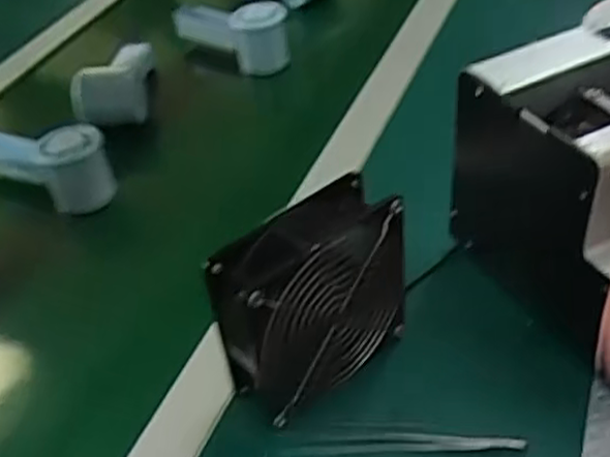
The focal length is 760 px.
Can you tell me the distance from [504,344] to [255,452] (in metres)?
0.18

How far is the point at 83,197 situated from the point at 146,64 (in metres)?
0.28

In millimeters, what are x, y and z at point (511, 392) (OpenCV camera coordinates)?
(130, 103, 470)

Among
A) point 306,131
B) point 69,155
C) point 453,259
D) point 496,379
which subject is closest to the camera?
point 496,379

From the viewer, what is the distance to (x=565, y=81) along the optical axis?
47.6cm

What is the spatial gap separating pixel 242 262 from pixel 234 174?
547mm

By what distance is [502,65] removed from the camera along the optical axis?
474mm

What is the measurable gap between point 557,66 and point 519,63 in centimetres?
2.3

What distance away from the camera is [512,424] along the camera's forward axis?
0.44m

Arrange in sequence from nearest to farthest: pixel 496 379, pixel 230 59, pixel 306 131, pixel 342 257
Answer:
pixel 342 257 → pixel 496 379 → pixel 230 59 → pixel 306 131

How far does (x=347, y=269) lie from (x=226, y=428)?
127mm

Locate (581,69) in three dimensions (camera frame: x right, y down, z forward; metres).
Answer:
(0.173, -0.099, 0.483)

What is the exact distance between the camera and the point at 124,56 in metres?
0.91

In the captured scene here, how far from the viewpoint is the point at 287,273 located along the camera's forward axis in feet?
1.35

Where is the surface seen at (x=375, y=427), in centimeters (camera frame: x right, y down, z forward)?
(4.3, 12.0, 45.0)

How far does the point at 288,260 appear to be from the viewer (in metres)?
0.42

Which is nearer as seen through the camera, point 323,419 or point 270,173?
point 323,419

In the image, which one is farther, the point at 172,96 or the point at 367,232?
the point at 172,96

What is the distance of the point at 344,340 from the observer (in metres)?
0.47

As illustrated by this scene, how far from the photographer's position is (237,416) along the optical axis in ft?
1.54

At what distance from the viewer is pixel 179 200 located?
3.248 feet

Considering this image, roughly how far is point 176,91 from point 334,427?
0.57 m
